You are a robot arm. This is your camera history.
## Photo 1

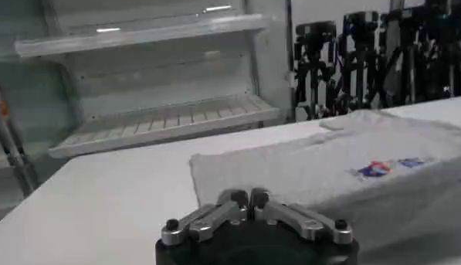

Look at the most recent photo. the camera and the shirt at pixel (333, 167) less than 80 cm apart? yes
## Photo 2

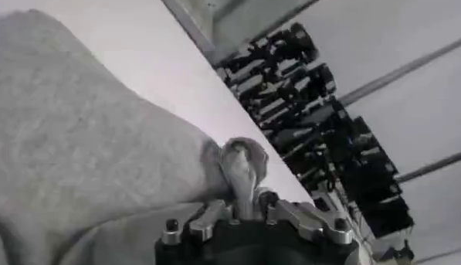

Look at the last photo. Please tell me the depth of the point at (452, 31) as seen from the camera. Estimated at 161.6 cm.
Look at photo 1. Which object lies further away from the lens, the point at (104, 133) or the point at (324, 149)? The point at (104, 133), it's more distant.
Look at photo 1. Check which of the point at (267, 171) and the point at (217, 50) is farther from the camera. The point at (217, 50) lies farther out.
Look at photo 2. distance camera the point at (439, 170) Around 245.5 cm.
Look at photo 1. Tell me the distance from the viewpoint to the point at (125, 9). 122.9 cm from the camera.
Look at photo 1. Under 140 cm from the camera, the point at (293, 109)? yes
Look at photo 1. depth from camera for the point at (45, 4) Depth: 114.8 cm.
